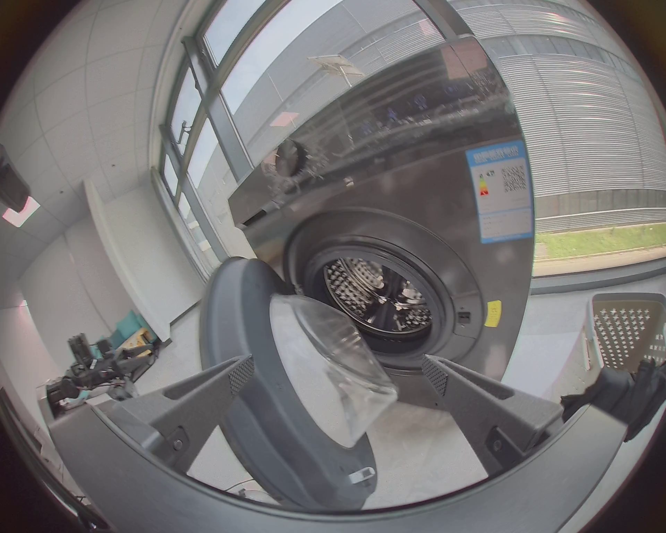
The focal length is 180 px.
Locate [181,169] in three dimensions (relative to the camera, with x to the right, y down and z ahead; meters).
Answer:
(-2.145, -1.369, 1.874)

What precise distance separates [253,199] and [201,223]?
2.50 m

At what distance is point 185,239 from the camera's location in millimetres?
2761

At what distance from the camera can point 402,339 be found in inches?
17.04

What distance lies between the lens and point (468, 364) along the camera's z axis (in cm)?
28.7

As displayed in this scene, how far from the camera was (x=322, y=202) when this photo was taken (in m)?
0.27

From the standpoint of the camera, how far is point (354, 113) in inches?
7.01

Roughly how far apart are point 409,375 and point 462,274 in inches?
13.31

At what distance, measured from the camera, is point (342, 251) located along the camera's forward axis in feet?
1.03

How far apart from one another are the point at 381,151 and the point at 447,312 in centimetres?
26.4

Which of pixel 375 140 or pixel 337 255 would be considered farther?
pixel 337 255

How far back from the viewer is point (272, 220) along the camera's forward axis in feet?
1.18

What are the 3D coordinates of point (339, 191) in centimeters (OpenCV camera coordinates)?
(0.9, -10.8, 24.6)

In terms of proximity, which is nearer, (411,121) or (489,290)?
(411,121)

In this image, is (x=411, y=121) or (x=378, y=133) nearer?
(x=411, y=121)

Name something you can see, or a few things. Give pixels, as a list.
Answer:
- clothes (627, 400)

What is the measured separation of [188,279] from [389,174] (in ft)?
12.90

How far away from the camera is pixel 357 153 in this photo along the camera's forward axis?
0.654ft
